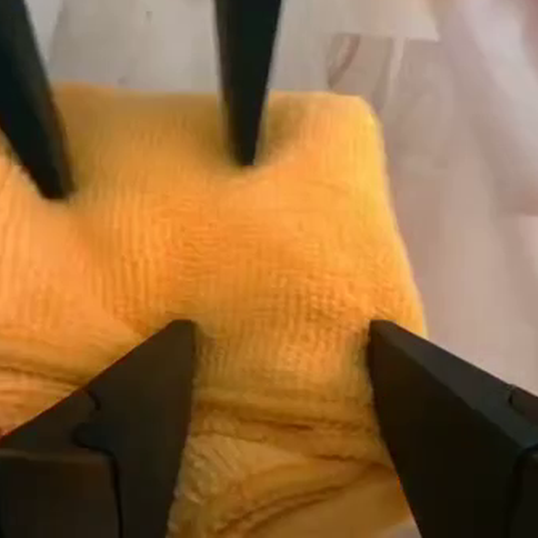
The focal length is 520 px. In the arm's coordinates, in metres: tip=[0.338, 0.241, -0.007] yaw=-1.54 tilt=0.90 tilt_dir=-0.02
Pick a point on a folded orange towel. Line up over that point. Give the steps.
Folded orange towel: pixel (180, 265)
Spot straight below the gripper: (289, 340)
Offset right in the picture ~ -0.024 m
Offset up in the picture ~ 0.014 m
Picture right, in the arm's axes = (cos(yaw), sin(yaw)) = (cos(-1.54), sin(-1.54)) = (0.031, -1.000)
Picture up, in the arm's axes = (-sin(yaw), cos(yaw)) = (1.000, 0.031)
Move = offset right * picture right + offset up * picture up = -0.024 * (0.031, -1.000) + 0.014 * (1.000, 0.031) = (0.013, 0.024) m
Goal = tip + move = (0.338, 0.241) + (0.013, 0.024) = (0.351, 0.265) m
Length of the move = sqrt(0.013**2 + 0.024**2) = 0.027 m
Lined up before moving (within 0.02 m)? 0.027 >= 0.02, so no
